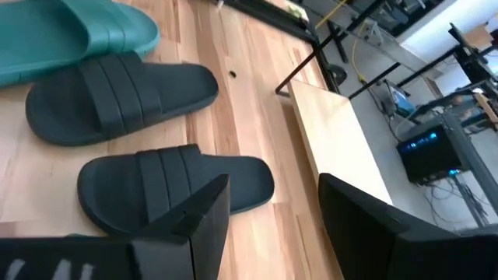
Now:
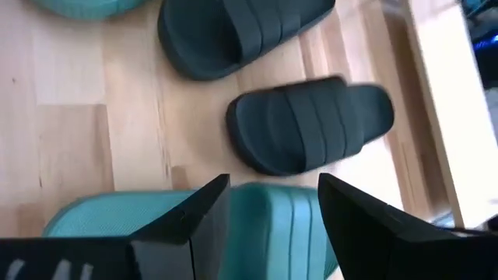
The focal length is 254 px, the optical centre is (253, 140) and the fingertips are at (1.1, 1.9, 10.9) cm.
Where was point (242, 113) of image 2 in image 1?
[93, 172]
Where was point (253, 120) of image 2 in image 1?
[103, 179]
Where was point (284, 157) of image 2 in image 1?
[136, 215]
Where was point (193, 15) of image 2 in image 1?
[65, 95]
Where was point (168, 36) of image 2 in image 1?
[29, 108]
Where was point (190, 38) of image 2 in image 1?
[56, 111]
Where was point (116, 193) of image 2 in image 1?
out of view
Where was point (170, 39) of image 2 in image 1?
[29, 110]
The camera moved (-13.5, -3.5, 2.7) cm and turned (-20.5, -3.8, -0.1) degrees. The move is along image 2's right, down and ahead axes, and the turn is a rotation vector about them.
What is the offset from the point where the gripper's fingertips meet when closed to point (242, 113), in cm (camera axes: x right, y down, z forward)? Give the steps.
In image 1: (93, 172)
Lens distortion: small
Corrected for the turn = (93, 172) rotated by (20.5, 3.8, 0.1) degrees = (113, 80)
Parallax in x = 113 - 242 = -129 px
Pixels from centre = 113 - 253 = -140 px
Depth = (focal length * move right - pixels from centre * move ahead) / parallax = (254 * (-13.5) - (-140) * 2.7) / (-129) = (-3429 - (-378)) / (-129) = -3051 / (-129) = 23.7 cm
Right of the camera = (x - centre x) * depth / focal length = (242 - 253) * 23.7 / 254 = -1.0 cm
Down from the camera = (y - centre y) * depth / focal length = (113 - 140) * 23.7 / 254 = -2.5 cm
From the fingertips = (right, down, depth) - fingertips = (-1.0, -2.5, 23.7) - (1.1, 1.9, 10.9) = (-2.1, -4.4, 12.8) cm
Between the fingers? no
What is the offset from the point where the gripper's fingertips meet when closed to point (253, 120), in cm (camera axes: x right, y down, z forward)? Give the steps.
In image 1: (103, 179)
Lens distortion: small
Corrected for the turn = (103, 179) rotated by (20.5, 3.8, 0.1) degrees = (124, 87)
Parallax in x = 124 - 253 = -129 px
Pixels from centre = 124 - 253 = -129 px
Depth = (focal length * move right - pixels from centre * move ahead) / parallax = (254 * (-13.5) - (-129) * 2.7) / (-129) = (-3429 - (-348.3)) / (-129) = -3080.7 / (-129) = 23.9 cm
Right of the camera = (x - centre x) * depth / focal length = (253 - 253) * 23.9 / 254 = 0.0 cm
Down from the camera = (y - centre y) * depth / focal length = (120 - 140) * 23.9 / 254 = -1.9 cm
From the fingertips = (right, down, depth) - fingertips = (0.0, -1.9, 23.9) - (1.1, 1.9, 10.9) = (-1.1, -3.8, 13.0) cm
Between the fingers? no
